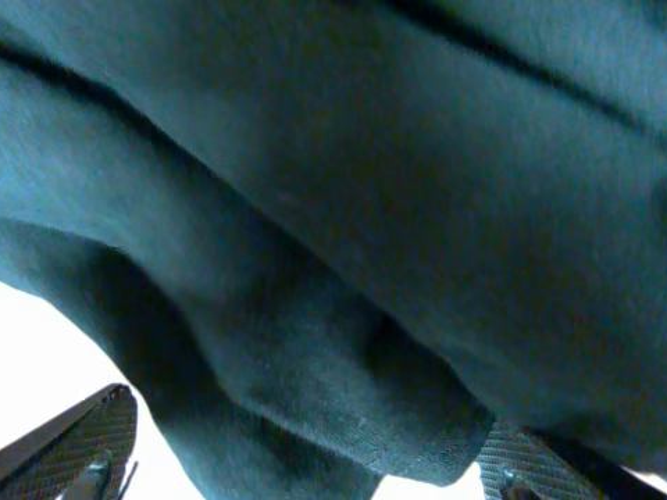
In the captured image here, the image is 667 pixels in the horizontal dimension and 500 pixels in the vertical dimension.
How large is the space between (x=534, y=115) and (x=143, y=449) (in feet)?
0.434

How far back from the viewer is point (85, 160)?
3.15 inches

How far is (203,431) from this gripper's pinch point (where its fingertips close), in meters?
0.025

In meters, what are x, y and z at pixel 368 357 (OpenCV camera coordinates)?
(0.007, 0.021, 0.088)

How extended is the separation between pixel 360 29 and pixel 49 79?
5.6 centimetres

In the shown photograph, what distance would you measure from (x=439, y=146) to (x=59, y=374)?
0.119 m

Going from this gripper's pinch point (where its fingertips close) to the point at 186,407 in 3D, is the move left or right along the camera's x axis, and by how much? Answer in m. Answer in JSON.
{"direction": "left", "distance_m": 0.027}

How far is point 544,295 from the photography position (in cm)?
7.7

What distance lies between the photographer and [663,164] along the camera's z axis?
0.073 m

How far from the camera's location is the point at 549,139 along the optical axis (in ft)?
0.237

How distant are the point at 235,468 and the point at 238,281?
4.7 centimetres

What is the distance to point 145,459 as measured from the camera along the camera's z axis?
131 millimetres

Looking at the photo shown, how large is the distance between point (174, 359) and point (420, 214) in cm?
6.2

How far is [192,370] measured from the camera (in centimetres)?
9.9

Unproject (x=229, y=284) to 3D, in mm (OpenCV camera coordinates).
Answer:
(-20, 7, 86)

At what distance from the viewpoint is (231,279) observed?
0.086 metres

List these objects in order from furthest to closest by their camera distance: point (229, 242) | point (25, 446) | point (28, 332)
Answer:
point (28, 332) > point (229, 242) > point (25, 446)

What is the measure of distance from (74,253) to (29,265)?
0.011 m

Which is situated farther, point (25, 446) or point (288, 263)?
point (288, 263)

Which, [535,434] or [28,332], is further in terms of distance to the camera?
[28,332]

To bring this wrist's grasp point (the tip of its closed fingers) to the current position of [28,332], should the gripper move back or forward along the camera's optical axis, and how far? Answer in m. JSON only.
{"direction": "forward", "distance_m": 0.024}

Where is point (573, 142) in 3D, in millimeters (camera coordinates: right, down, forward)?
(37, -17, 72)

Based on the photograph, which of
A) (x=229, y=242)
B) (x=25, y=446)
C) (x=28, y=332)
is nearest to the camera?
(x=25, y=446)

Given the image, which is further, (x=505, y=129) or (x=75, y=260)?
(x=75, y=260)

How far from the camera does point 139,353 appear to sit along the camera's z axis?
0.098 metres

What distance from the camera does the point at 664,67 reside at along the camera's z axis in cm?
6.8

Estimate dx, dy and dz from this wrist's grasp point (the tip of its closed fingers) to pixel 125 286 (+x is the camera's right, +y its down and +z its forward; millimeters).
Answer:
(-39, -26, 2)
